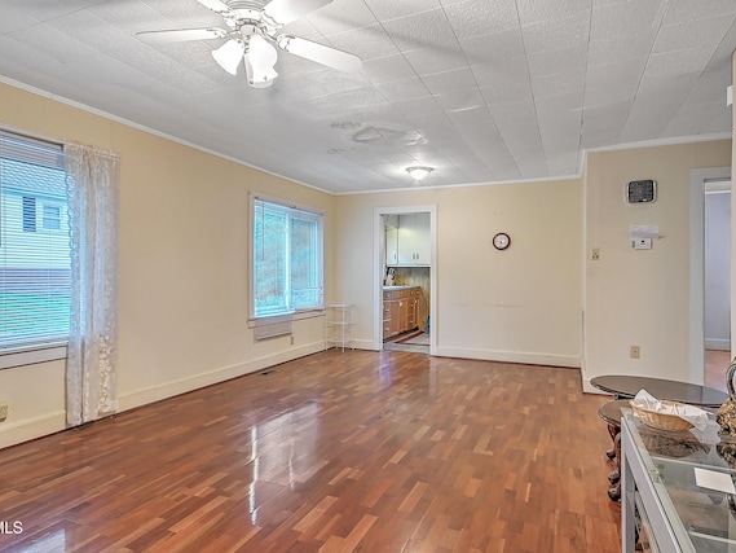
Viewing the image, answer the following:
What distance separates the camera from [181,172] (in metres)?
4.03

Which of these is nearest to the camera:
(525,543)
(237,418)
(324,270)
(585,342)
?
(525,543)

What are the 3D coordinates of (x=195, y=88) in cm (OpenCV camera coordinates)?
(-116, -126, 283)

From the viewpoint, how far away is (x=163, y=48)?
2315 millimetres

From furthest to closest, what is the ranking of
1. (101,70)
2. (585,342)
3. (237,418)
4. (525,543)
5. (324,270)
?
1. (324,270)
2. (585,342)
3. (237,418)
4. (101,70)
5. (525,543)

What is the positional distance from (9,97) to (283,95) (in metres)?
1.80

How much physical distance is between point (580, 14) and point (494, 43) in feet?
1.35

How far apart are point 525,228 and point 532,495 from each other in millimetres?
3955

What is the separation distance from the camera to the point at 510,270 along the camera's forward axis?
5645mm

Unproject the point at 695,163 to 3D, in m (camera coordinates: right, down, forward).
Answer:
(2.96, -1.02, 3.79)

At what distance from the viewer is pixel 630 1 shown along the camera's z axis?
6.15 feet

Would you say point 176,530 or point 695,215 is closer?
point 176,530

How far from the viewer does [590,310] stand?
13.6 feet

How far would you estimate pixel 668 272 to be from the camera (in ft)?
12.7

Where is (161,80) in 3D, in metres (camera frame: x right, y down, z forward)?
(-1.34, -1.26, 2.72)

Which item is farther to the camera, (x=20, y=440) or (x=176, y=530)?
(x=20, y=440)

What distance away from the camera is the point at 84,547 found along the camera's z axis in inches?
70.0

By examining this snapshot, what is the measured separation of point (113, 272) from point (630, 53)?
3.82 meters

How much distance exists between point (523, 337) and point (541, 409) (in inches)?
78.7

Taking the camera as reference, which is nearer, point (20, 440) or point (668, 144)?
point (20, 440)

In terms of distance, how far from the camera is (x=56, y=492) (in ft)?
7.30

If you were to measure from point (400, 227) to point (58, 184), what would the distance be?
6.31 metres

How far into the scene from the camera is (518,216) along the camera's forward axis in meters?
5.60
